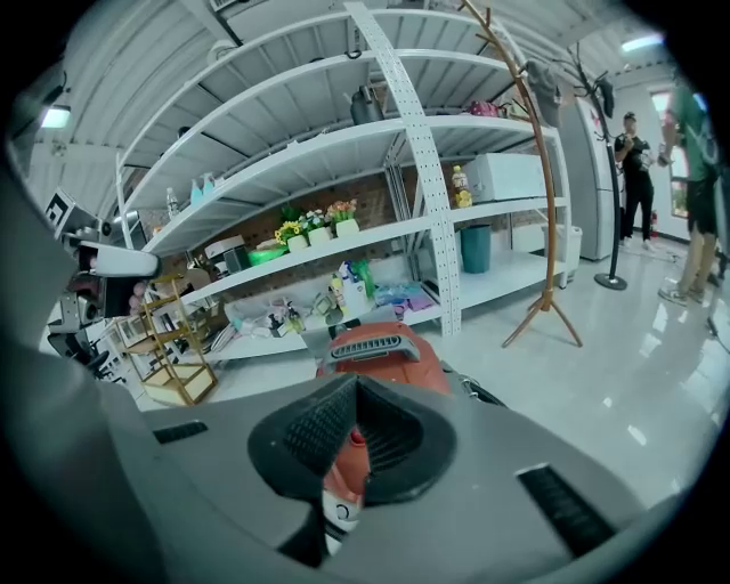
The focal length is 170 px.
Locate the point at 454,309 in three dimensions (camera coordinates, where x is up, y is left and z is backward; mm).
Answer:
(-87, -461, -793)

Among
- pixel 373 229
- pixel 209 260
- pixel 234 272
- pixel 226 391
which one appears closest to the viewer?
pixel 373 229

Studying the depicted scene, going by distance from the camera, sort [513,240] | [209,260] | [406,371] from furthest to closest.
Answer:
[513,240] → [209,260] → [406,371]

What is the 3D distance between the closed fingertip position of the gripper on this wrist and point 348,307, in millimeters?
855

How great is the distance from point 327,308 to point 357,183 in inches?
36.74

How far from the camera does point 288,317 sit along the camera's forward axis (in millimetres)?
1056

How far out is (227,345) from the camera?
3.293 ft

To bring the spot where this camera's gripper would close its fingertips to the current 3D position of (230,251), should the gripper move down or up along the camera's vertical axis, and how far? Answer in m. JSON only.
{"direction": "up", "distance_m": 0.250}

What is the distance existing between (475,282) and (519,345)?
0.425 metres

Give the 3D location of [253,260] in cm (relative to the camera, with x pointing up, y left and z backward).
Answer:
(16.5, 56.3, -81.3)

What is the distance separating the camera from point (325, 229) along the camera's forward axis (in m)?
0.927

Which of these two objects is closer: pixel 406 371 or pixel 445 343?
pixel 406 371

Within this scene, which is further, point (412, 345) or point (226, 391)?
point (226, 391)

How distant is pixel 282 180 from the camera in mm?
838

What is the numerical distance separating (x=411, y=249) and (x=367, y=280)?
1.316 ft

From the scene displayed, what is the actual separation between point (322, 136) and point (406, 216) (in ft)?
2.615

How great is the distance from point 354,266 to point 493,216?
1307 millimetres

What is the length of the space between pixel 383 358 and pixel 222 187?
3.031 feet

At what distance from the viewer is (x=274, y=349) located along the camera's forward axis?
87.7 centimetres

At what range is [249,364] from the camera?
41.69 inches

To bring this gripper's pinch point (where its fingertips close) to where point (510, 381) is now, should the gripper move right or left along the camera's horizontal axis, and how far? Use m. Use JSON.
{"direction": "right", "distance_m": 0.572}

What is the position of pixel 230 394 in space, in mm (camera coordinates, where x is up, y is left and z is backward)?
(-619, 791, -810)

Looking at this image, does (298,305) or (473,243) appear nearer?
(473,243)

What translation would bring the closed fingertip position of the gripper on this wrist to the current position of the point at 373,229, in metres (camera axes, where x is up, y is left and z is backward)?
(0.302, -0.055, -0.559)

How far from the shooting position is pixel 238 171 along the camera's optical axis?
1.068 meters

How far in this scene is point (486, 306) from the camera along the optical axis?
95.9 centimetres

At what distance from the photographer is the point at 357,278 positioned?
102.2cm
